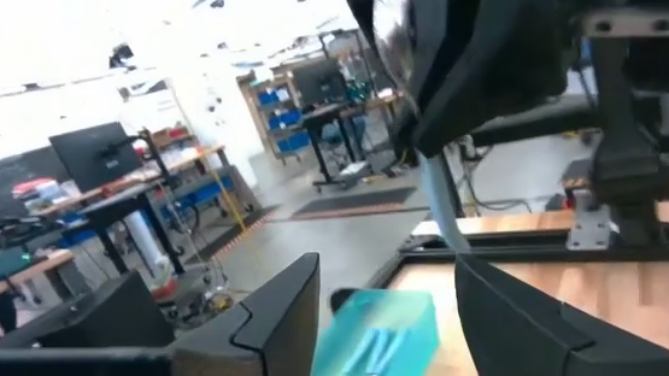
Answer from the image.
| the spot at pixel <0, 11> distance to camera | 4.21 meters |
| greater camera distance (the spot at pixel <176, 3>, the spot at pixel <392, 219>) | the spot at pixel <176, 3> |
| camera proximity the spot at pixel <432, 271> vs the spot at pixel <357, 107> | the spot at pixel <432, 271> |
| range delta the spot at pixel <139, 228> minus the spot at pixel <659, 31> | 3.33 meters |
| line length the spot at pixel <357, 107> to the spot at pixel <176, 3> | 2.71 meters |
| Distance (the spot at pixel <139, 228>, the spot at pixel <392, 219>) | 2.21 meters |
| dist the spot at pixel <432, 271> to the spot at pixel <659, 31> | 0.56 meters |
